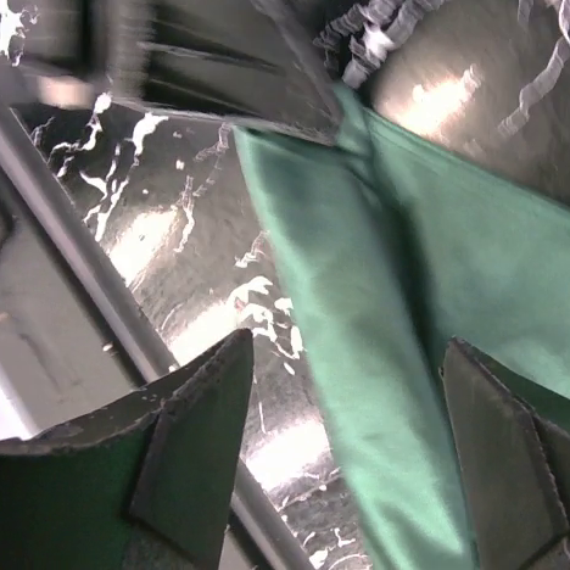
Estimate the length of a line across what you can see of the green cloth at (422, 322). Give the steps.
Actual span ≈ 13.4 cm
Opposite edges: (345, 474), (496, 178)
Apparent span = √((496 - 345)² + (474 - 178)²) = 332 px
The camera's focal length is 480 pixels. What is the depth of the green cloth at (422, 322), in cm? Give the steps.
Distance from the camera = focal length × actual span / apparent span = 480 × 13.4 / 332 = 19.4 cm
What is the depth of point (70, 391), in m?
0.32
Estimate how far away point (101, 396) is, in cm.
31.0
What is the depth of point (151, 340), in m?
0.28
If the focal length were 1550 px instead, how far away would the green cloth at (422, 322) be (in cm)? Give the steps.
Distance from the camera = focal length × actual span / apparent span = 1550 × 13.4 / 332 = 62.6 cm
